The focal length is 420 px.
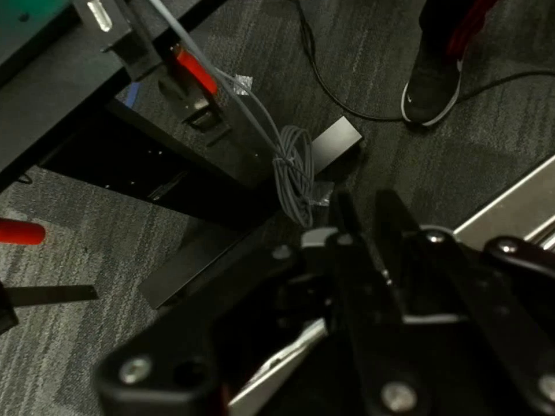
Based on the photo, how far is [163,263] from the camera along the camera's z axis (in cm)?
106.2

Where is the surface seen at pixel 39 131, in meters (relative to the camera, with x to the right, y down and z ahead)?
(-0.142, -0.046, 0.266)

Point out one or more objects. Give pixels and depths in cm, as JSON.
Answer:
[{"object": "white sole", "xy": [447, 110], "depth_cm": 93.3}]

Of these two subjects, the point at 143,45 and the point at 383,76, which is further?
the point at 383,76

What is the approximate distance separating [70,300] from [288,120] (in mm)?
752

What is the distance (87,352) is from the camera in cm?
118.3

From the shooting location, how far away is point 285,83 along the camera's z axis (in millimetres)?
1097

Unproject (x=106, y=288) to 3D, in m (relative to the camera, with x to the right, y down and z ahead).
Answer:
(-0.462, 0.219, 1.192)

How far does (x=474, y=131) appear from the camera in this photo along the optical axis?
3.065 ft

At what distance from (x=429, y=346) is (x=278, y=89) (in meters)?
1.068

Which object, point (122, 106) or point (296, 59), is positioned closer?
point (122, 106)

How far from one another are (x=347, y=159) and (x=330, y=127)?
8.7 cm

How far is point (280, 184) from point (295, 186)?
3.2 centimetres

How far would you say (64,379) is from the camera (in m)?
1.190

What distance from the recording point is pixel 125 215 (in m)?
1.206

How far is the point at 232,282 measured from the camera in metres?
0.111

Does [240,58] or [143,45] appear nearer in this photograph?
[143,45]

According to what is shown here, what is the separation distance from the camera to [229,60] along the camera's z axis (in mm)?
1149
